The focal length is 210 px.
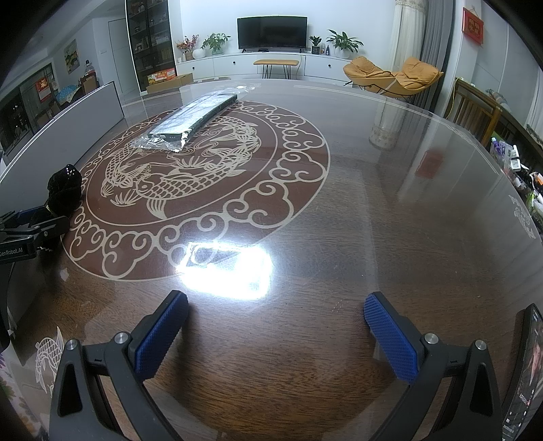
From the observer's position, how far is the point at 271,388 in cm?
9.2

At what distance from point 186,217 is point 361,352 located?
0.16 meters

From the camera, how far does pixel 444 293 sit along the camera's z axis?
0.397 ft

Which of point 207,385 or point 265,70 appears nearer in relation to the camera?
point 207,385

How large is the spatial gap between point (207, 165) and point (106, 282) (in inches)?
6.01

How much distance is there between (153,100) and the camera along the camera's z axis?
410mm

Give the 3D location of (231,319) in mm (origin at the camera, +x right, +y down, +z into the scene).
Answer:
(-26, 52, 117)

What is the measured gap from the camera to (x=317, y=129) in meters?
0.26

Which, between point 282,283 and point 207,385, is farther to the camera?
point 282,283

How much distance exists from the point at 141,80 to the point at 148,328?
4013mm

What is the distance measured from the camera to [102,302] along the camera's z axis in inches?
4.54

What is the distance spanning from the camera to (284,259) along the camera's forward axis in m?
0.14

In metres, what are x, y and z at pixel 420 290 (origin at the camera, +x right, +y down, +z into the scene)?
(0.108, 0.043, 0.124)

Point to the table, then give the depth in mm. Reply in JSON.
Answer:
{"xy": [390, 210], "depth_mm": 171}

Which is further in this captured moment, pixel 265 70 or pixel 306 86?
pixel 265 70

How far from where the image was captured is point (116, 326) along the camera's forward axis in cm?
10.6

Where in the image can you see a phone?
(524, 373)

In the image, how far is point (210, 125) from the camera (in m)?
0.27

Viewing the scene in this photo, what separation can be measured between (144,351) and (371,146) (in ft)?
0.98
